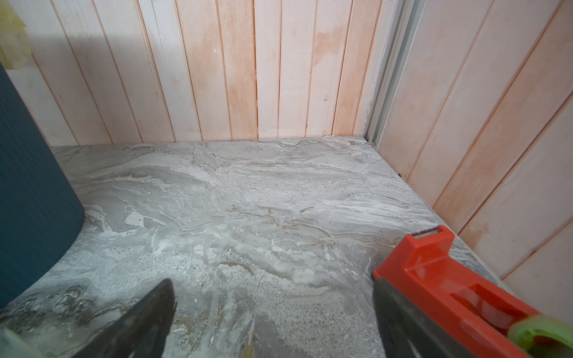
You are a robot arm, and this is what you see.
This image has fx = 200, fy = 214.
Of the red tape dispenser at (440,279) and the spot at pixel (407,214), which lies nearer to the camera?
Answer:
red tape dispenser at (440,279)
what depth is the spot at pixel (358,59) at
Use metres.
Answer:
0.423
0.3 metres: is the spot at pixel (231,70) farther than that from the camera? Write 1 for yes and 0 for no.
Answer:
1
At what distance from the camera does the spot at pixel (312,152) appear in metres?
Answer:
0.414
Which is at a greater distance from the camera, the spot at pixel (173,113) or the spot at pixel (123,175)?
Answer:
spot at pixel (173,113)
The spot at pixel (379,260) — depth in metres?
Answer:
0.226
